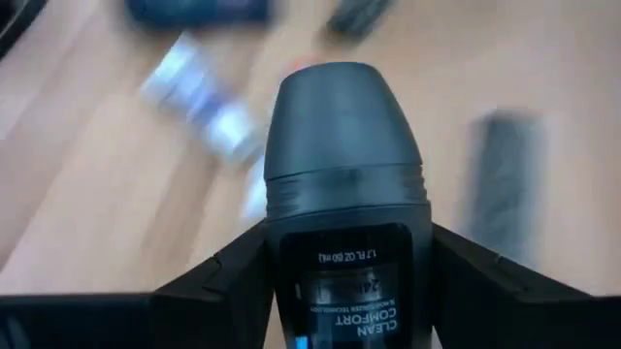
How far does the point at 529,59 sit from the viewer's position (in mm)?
197

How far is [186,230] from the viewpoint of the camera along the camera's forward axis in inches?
6.34

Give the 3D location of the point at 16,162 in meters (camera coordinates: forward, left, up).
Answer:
(0.188, 0.177, 0.009)

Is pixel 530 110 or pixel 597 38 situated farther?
pixel 597 38

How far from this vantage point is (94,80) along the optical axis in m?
0.214

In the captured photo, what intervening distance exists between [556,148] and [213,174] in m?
0.185

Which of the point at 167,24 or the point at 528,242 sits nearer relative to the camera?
the point at 528,242

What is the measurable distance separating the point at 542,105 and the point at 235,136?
0.179 meters

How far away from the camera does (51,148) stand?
0.626 ft

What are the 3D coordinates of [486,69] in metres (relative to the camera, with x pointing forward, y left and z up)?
(0.195, -0.108, 0.067)

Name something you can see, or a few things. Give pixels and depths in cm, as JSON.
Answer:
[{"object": "dark grey oval stick", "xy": [346, 166], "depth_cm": 7.4}]

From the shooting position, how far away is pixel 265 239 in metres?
0.087

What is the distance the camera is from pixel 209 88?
20.3 centimetres

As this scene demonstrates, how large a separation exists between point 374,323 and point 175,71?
204mm

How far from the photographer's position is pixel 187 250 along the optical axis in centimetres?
15.6

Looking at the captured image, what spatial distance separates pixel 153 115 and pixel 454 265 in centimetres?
18.8

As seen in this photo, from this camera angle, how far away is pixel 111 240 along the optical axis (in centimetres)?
16.2

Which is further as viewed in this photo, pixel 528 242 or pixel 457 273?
pixel 528 242
